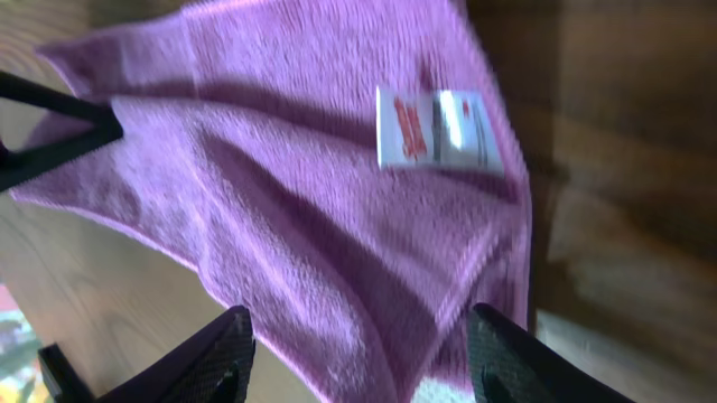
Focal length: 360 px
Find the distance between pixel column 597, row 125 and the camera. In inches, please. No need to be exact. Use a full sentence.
In this image, the depth of pixel column 597, row 125 is roughly 3 inches.

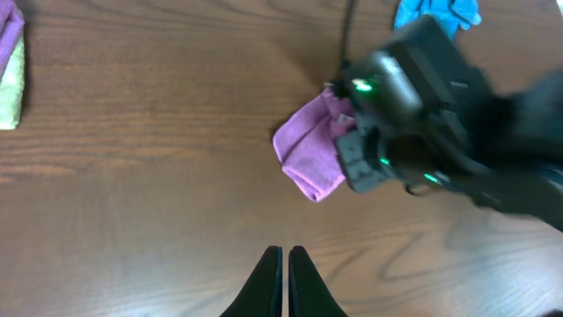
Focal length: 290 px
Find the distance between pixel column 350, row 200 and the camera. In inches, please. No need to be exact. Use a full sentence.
In this image, the depth of pixel column 350, row 200 is roughly 18 inches.

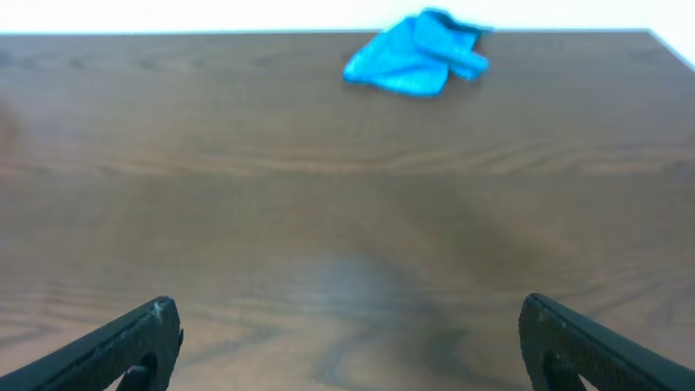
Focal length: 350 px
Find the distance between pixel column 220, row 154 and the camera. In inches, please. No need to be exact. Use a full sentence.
In this image, the depth of pixel column 220, row 154 is roughly 17 inches.

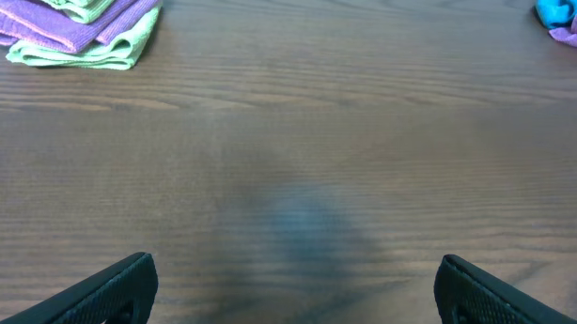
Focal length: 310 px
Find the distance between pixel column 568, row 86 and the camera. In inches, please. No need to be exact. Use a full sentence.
In this image, the depth of pixel column 568, row 86 is roughly 15 inches.

